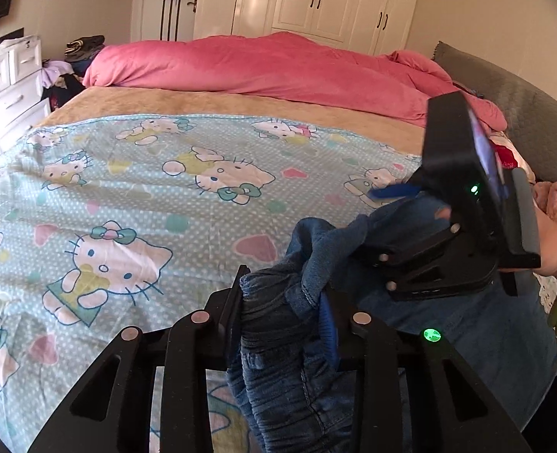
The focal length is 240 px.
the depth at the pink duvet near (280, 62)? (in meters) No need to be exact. 0.51 meters from the camera.
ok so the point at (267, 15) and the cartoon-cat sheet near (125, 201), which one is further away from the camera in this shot That would be the point at (267, 15).
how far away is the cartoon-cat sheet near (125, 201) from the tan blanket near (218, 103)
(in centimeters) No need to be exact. Close to 33 centimeters.
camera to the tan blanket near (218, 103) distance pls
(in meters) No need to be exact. Estimated at 0.44 meters.
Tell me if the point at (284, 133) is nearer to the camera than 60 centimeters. yes
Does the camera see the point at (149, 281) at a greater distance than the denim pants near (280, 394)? yes
